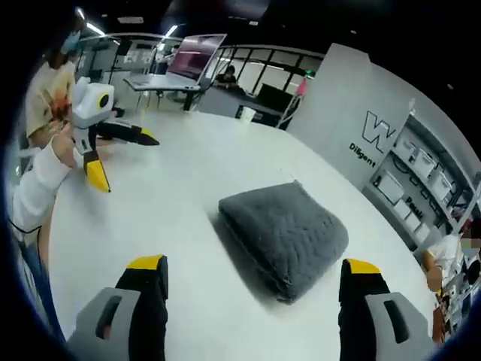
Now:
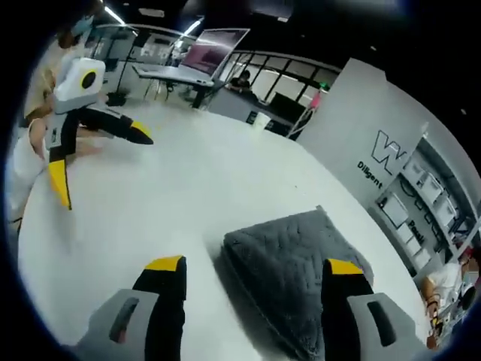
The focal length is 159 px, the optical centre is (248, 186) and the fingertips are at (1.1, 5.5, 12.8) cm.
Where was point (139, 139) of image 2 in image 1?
[148, 142]
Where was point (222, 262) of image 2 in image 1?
[219, 224]
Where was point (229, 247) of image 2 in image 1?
[223, 209]
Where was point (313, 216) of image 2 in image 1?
[289, 187]
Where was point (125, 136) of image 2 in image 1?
[136, 141]
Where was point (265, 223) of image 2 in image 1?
[250, 192]
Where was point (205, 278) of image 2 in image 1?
[207, 238]
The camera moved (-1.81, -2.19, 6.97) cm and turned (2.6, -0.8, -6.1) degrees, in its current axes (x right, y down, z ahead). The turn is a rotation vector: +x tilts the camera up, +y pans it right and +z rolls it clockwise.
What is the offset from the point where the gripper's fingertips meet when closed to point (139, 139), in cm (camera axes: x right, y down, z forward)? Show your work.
In image 1: (148, 142)
Lens distortion: too large to triangulate
Estimated depth ≈ 19.2 cm
Right of the camera ≈ -16.6 cm
Down from the camera ≈ -7.2 cm
From the fingertips = (right, down, depth) - fingertips = (-16.6, -7.2, 19.2) - (1.1, 5.5, 12.8) = (-17.7, -12.7, 6.4) cm
Between the fingers? no
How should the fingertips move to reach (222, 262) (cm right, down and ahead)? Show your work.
In image 1: (219, 224)
Lens distortion: too large to triangulate
Estimated depth ≈ 17.1 cm
Right of the camera ≈ -3.1 cm
Down from the camera ≈ 8.9 cm
From the fingertips = (right, down, depth) - fingertips = (-3.1, 8.9, 17.1) - (1.1, 5.5, 12.8) = (-4.2, 3.4, 4.3) cm
Between the fingers? no
